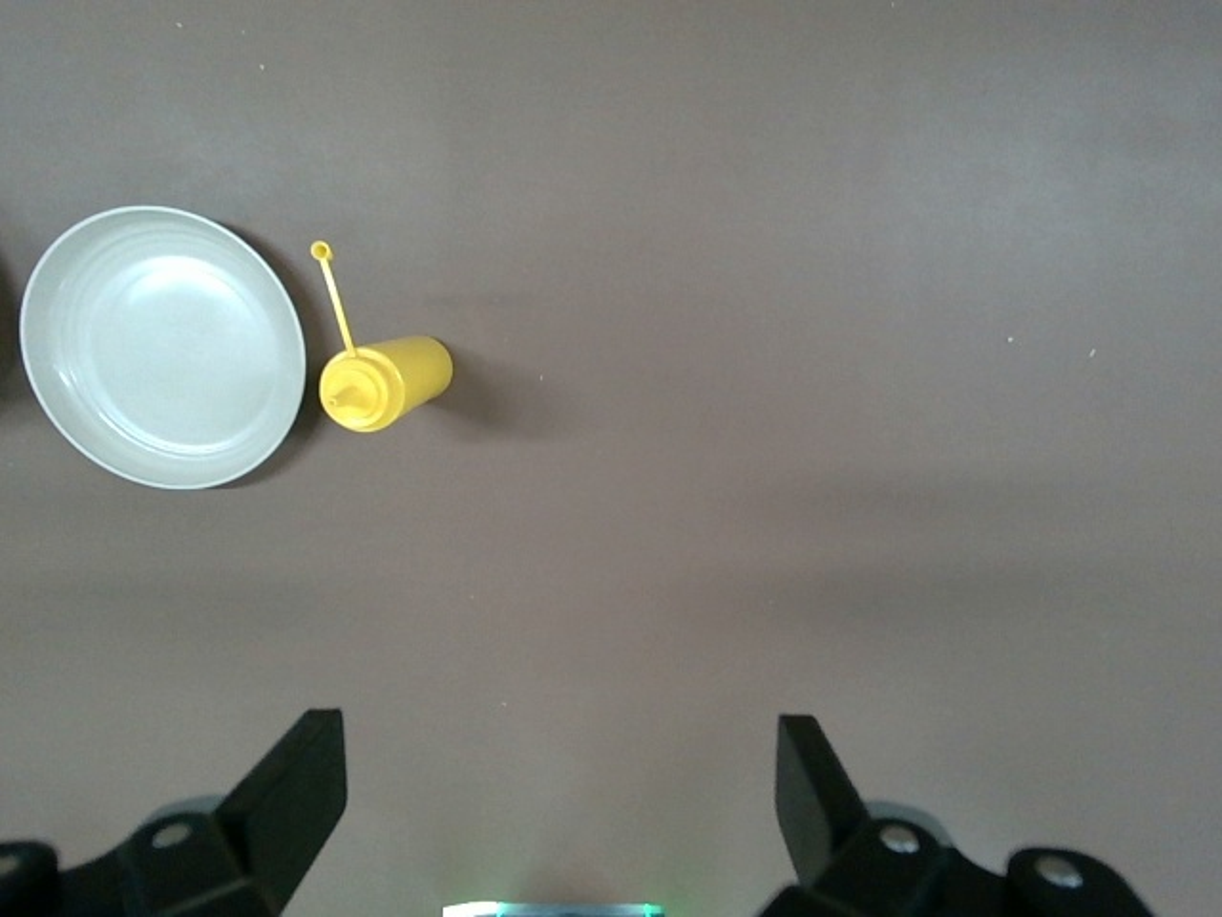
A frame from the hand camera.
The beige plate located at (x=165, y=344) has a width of 0.200 m.
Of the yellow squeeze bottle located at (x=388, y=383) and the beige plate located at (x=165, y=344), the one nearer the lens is the yellow squeeze bottle.
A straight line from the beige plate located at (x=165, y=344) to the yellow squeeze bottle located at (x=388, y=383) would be 0.243 m long.
